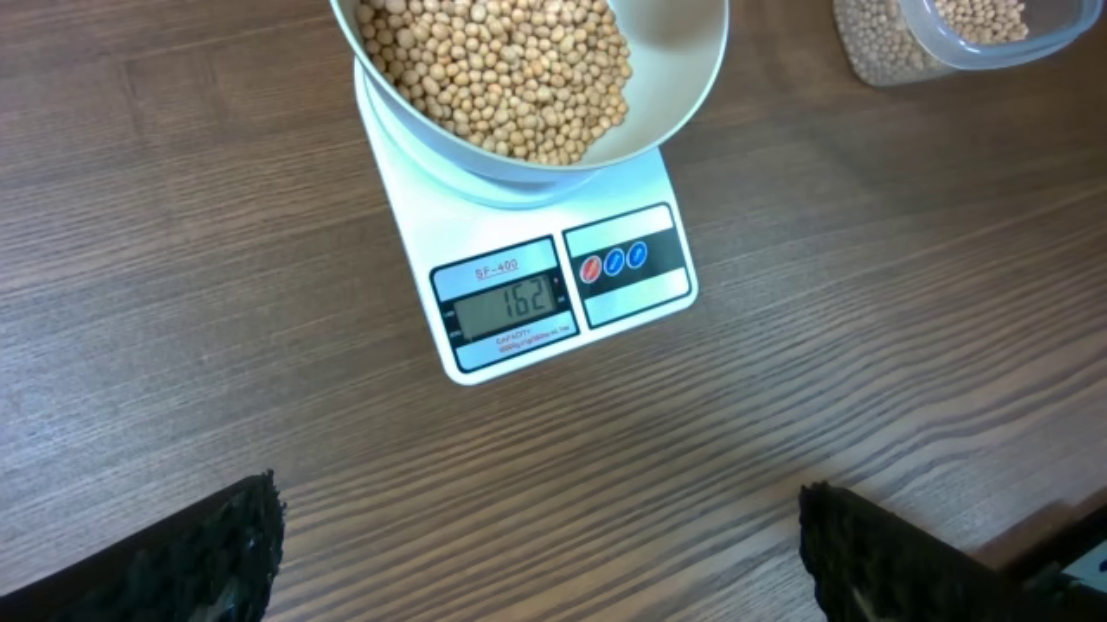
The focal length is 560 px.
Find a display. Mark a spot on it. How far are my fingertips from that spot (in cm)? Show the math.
Where the fingertips would meet: at (550, 510), depth ≈ 9.5 cm
Display: at (516, 303), depth ≈ 29.2 cm
Forward = object depth - fingertip depth = 29.2 - 9.5 = 19.7 cm
Right of the fingertips ≈ -2.0 cm
Down from the fingertips ≈ -3.8 cm
Total distance = √(forward² + right² + down²) = √(19.7² + (-2.0)² + (-3.8)²) = 20.2 cm
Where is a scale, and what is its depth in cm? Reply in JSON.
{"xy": [550, 261], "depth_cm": 29.8}
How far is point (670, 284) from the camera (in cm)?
32.1
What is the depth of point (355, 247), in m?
0.289
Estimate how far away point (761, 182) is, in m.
0.364
